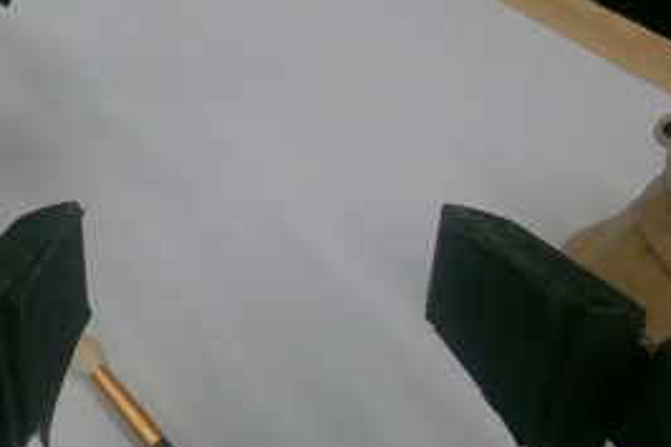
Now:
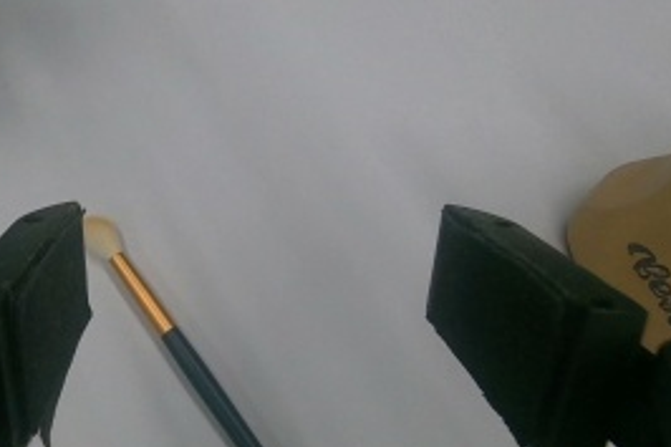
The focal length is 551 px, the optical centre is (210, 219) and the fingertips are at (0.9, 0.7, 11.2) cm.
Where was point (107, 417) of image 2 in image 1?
out of view
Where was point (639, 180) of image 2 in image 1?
[595, 241]
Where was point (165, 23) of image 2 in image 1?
[134, 149]
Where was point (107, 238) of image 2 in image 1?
[88, 354]
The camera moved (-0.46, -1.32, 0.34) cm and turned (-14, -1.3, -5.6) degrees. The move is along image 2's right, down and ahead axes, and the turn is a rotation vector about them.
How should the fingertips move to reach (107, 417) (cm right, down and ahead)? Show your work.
In image 1: out of view, so can't triangulate
Depth by eye: about 18.7 cm
Right of the camera = (x - centre x) * depth / focal length = (107 - 210) * 18.7 / 551 = -3.5 cm
Down from the camera = (y - centre y) * depth / focal length = (417 - 219) * 18.7 / 551 = 6.7 cm
Offset = (right, down, depth) - fingertips = (-3.5, 6.7, 18.7) - (0.9, 0.7, 11.2) = (-4.4, 6.0, 7.5) cm
Is that point where the fingertips would close? no
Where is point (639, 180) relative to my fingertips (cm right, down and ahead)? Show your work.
In image 1: (595, 241)
Lens distortion: small
With the camera's turn undone = (595, 241) rotated by (14, 1.3, 5.6) degrees = (621, 144)
Shift in y = 144 - 180 = -36 px
Pixels from centre = 144 - 219 = -75 px
Depth = (focal length * move down - pixels from centre * move ahead) / shift = (551 * (-1.32) - (-75) * 0.34) / (-36) = (-727.32 - (-25.5)) / (-36) = -701.82 / (-36) = 19.5 cm
Right of the camera: about 15.4 cm
Down from the camera: about -1.4 cm
Offset = (right, down, depth) - fingertips = (15.4, -1.4, 19.5) - (0.9, 0.7, 11.2) = (14.5, -2.1, 8.3) cm
Is that point where the fingertips would close? no
